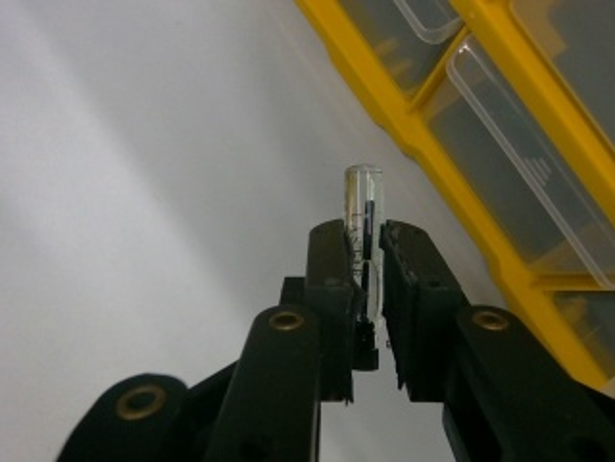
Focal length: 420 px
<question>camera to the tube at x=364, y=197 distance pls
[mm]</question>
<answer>The tube at x=364, y=197 sits about 86 mm away.</answer>
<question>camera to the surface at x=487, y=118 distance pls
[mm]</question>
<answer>The surface at x=487, y=118 sits about 162 mm away.</answer>
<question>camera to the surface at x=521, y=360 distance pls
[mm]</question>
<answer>The surface at x=521, y=360 sits about 59 mm away.</answer>
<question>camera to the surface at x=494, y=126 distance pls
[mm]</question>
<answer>The surface at x=494, y=126 sits about 161 mm away.</answer>
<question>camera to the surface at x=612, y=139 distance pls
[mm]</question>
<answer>The surface at x=612, y=139 sits about 132 mm away.</answer>
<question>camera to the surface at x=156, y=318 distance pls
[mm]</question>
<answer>The surface at x=156, y=318 sits about 238 mm away.</answer>
